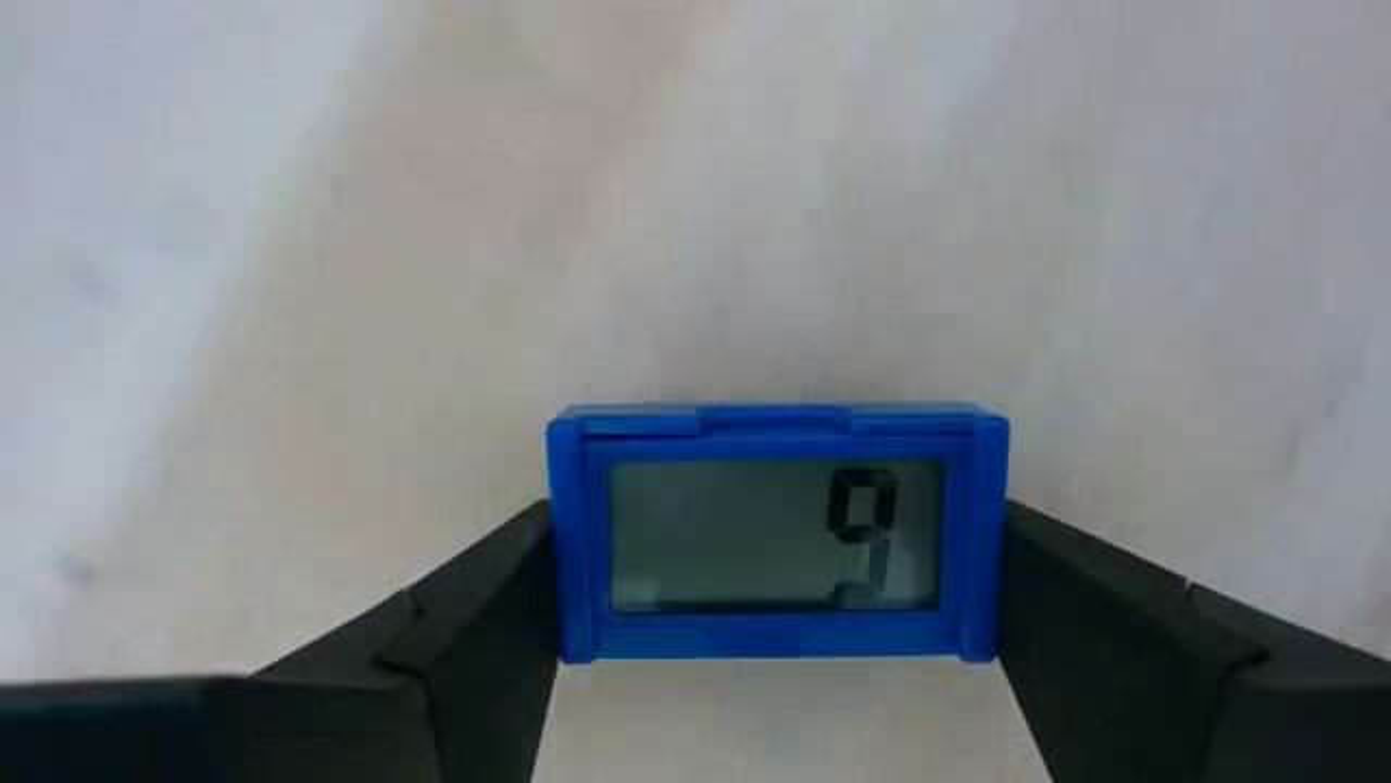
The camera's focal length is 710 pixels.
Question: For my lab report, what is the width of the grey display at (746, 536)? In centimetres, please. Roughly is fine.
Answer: It measures about 2 cm.

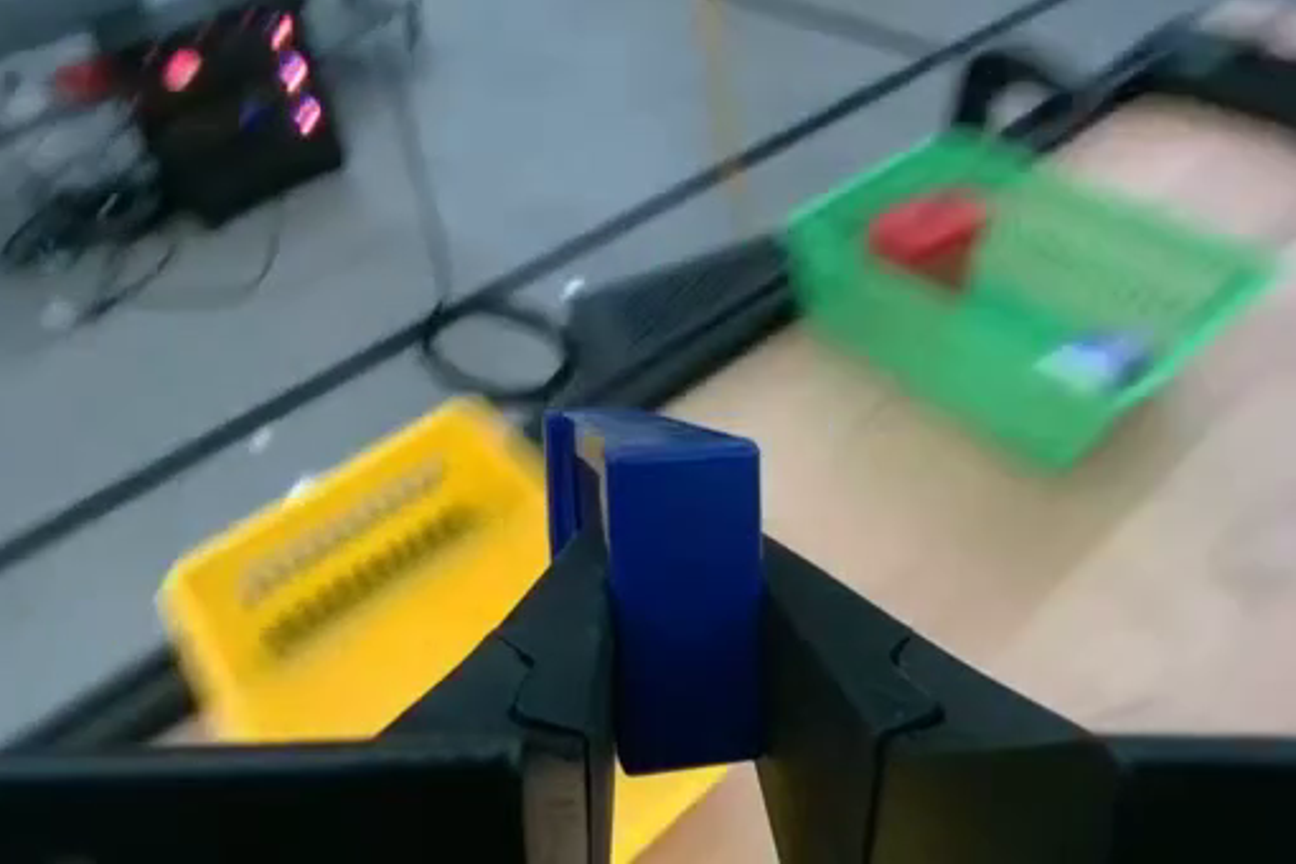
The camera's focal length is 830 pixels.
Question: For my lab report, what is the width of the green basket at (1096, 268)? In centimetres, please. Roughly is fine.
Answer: It measures about 15 cm.

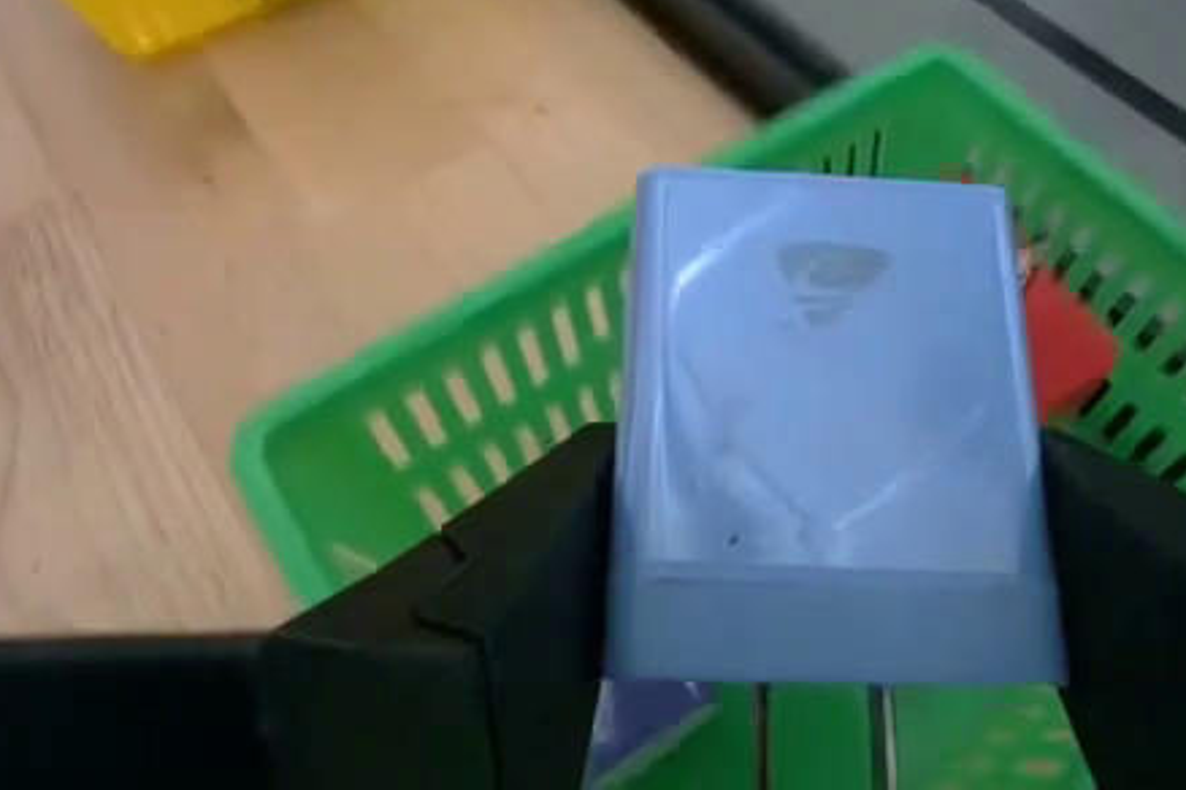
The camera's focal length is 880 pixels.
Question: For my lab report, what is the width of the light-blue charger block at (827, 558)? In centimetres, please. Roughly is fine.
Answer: It measures about 4 cm.

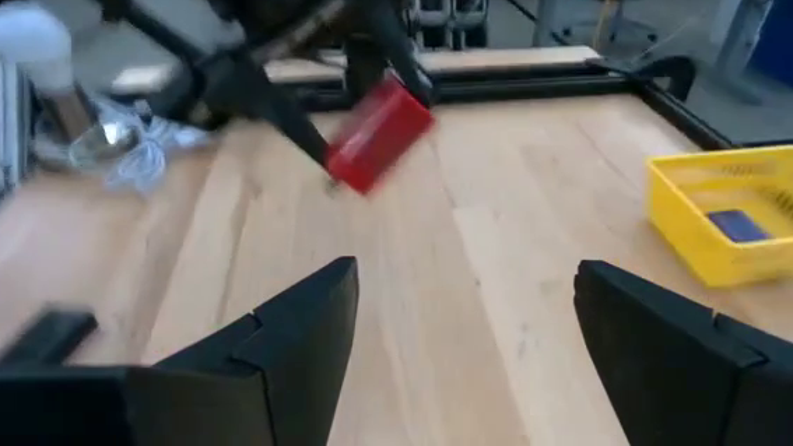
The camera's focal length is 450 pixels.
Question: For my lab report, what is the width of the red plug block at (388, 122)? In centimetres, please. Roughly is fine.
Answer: It measures about 3 cm.

